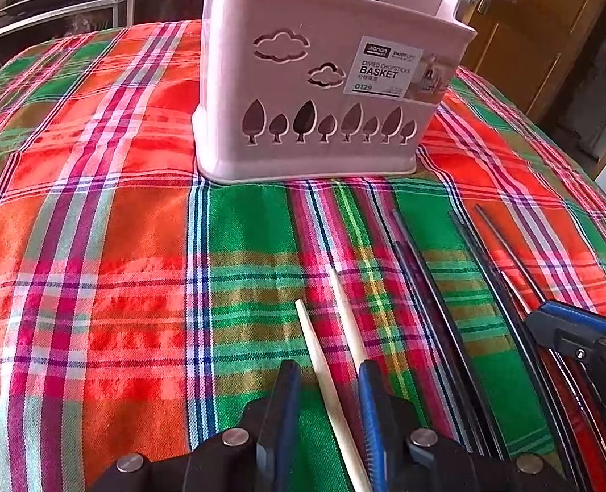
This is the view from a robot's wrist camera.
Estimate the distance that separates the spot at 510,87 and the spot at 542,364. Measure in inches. They're about 64.1in apart.
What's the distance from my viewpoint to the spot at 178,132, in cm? I'd estimate 21.3cm.
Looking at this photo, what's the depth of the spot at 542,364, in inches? 5.7in or so.
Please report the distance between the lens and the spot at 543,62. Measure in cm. Around 120.4cm.
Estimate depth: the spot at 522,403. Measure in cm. About 12.8cm.
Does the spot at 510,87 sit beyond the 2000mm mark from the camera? no
